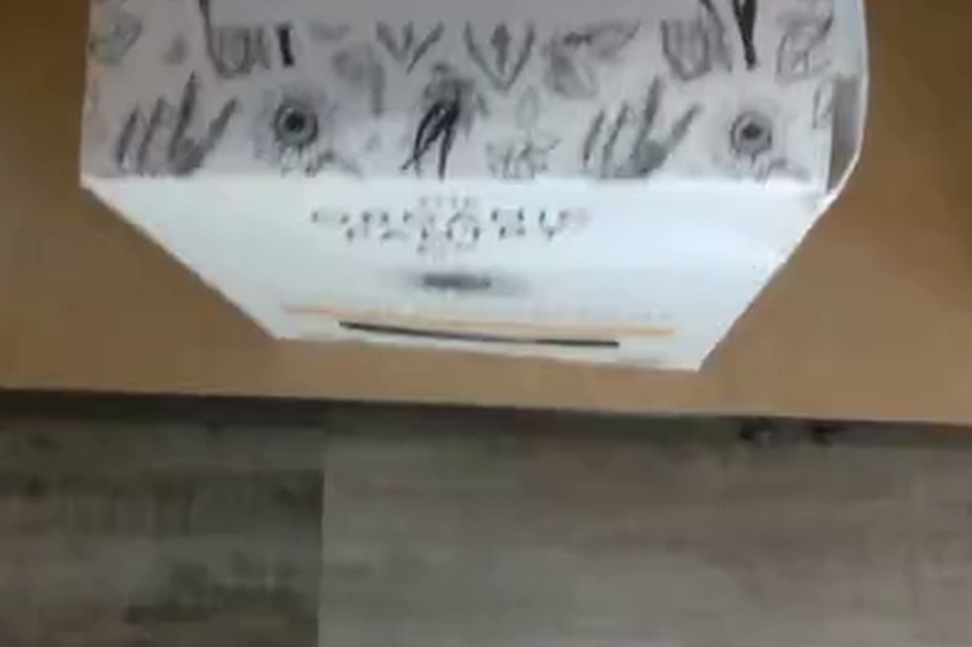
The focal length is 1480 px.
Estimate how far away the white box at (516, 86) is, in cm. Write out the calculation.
Actual span ≈ 12.2 cm
Edge pixels: (89, 69), (861, 100)
Span in the image = √((861 − 89)² + (100 − 69)²) = 773 px
Distance = focal length × actual span / span in the image = 1480 × 12.2 / 773 = 23.4 cm
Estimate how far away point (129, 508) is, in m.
0.487
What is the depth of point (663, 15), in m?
0.227
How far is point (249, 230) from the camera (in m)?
0.268
